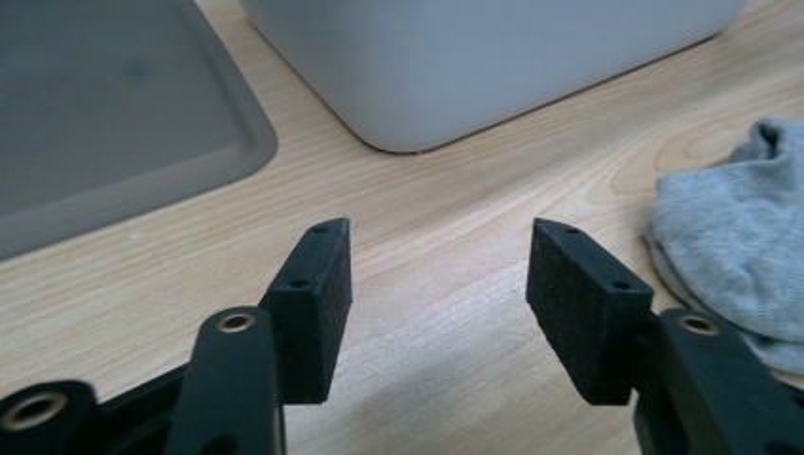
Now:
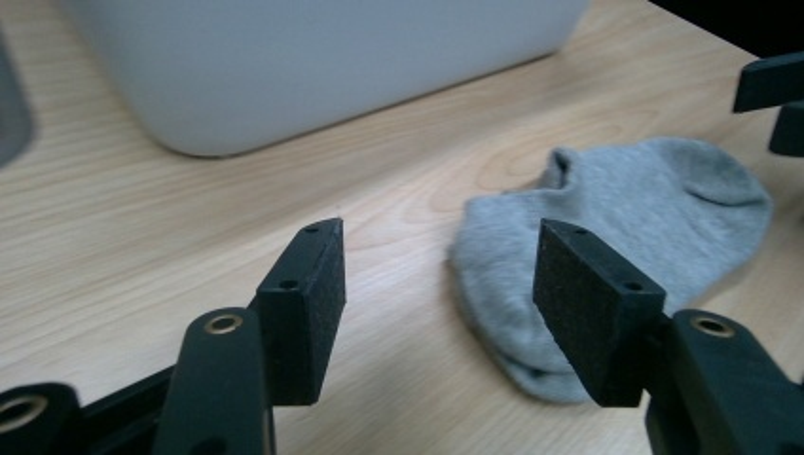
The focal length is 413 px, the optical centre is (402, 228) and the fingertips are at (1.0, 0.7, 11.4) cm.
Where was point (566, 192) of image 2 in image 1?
[778, 162]
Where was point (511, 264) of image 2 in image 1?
[723, 233]
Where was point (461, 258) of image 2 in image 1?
[664, 230]
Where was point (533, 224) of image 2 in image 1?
[741, 197]
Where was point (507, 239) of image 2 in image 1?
[715, 210]
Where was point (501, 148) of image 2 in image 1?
[676, 132]
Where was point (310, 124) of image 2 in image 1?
[488, 120]
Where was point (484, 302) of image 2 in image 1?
[697, 270]
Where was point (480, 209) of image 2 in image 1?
[677, 185]
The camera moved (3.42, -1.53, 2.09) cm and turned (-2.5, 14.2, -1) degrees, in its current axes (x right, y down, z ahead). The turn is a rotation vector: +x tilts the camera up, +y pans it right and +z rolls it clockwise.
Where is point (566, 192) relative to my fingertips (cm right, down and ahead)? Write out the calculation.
Match in image 1: (778, 162)
Lens distortion: small
With the camera's turn undone = (778, 162) rotated by (2.5, -14.2, 1) degrees = (625, 160)
Parallax in x = 625 - 566 = 59 px
Pixels from centre = 625 - 402 = 223 px
Depth = (focal length * move right - pixels from centre * move ahead) / parallax = (413 * 3.42 - 223 * 2.09) / 59 = (1412.46 - 466.07) / 59 = 946.39 / 59 = 16.0 cm
Right of the camera = (x - centre x) * depth / focal length = (566 - 402) * 16.0 / 413 = 6.4 cm
Down from the camera = (y - centre y) * depth / focal length = (192 - 228) * 16.0 / 413 = -1.4 cm
Offset = (right, down, depth) - fingertips = (6.4, -1.4, 16.0) - (1.0, 0.7, 11.4) = (5.4, -2.1, 4.6) cm
Between the fingers? no
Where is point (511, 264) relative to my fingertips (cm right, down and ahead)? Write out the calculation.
Match in image 1: (723, 233)
Lens distortion: small
With the camera's turn undone = (723, 233) rotated by (2.5, -14.2, 1) degrees = (583, 219)
Parallax in x = 583 - 511 = 72 px
Pixels from centre = 583 - 402 = 181 px
Depth = (focal length * move right - pixels from centre * move ahead) / parallax = (413 * 3.42 - 181 * 2.09) / 72 = (1412.46 - 378.29) / 72 = 1034.17 / 72 = 14.4 cm
Right of the camera = (x - centre x) * depth / focal length = (511 - 402) * 14.4 / 413 = 3.8 cm
Down from the camera = (y - centre y) * depth / focal length = (264 - 228) * 14.4 / 413 = 1.3 cm
Offset = (right, down, depth) - fingertips = (3.8, 1.3, 14.4) - (1.0, 0.7, 11.4) = (2.8, 0.6, 3.0) cm
Between the fingers? no
